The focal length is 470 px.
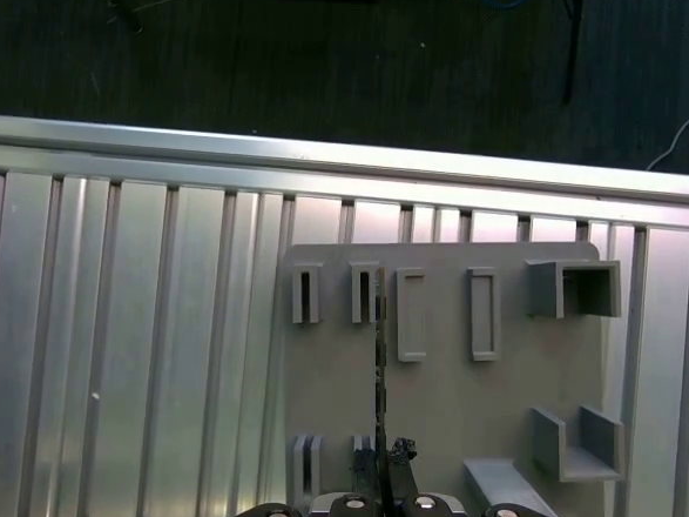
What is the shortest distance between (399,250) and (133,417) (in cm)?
20.9

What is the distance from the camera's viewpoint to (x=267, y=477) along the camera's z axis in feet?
0.997

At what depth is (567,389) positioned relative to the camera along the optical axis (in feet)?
0.978

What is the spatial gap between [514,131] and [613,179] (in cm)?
88.8

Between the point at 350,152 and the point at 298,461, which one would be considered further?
the point at 350,152

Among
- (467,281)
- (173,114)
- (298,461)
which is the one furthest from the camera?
(173,114)

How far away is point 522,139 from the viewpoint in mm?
1129

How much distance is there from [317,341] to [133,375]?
126 mm

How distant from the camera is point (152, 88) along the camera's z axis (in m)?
1.135

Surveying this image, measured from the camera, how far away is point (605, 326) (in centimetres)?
30.7

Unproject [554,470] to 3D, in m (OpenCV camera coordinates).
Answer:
(0.121, 0.122, 0.261)

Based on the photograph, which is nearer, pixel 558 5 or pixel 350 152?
pixel 350 152

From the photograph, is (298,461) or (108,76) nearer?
(298,461)

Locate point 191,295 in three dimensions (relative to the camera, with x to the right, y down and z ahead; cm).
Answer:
(-10.2, 2.5, 31.1)

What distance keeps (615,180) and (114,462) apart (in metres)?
0.387

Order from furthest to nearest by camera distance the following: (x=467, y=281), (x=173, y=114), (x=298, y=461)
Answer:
(x=173, y=114) → (x=467, y=281) → (x=298, y=461)

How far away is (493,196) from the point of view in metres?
0.312

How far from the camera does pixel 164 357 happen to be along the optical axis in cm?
30.9

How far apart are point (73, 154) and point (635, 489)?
1.444 ft

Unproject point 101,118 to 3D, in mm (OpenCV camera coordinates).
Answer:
(-589, -340, 1134)

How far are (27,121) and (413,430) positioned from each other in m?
0.331

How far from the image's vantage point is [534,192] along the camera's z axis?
1.042 ft

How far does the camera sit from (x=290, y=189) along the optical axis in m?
0.314
